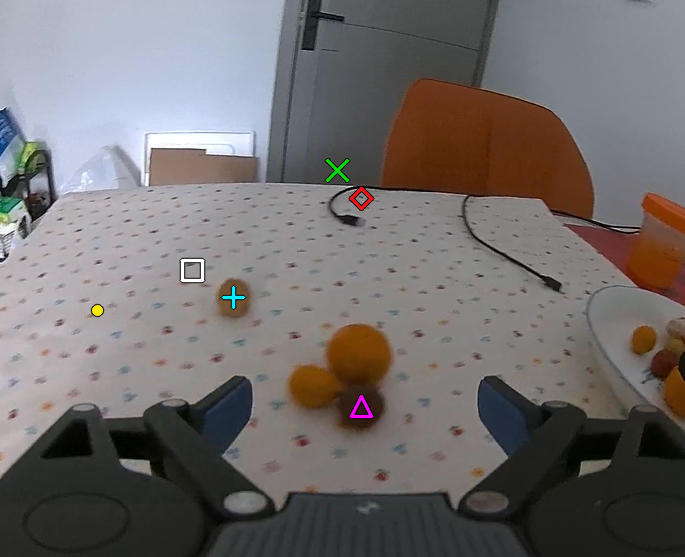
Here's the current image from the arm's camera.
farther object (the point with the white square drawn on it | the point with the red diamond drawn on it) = the point with the red diamond drawn on it
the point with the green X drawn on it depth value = 169.1 centimetres
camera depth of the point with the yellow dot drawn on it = 26.4 centimetres
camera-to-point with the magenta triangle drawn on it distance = 20.7 centimetres
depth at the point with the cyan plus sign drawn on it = 27.7 centimetres
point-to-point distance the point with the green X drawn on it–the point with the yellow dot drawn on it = 151.2 centimetres
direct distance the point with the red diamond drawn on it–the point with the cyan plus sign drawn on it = 26.6 centimetres
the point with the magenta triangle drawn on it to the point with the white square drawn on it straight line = 19.1 centimetres
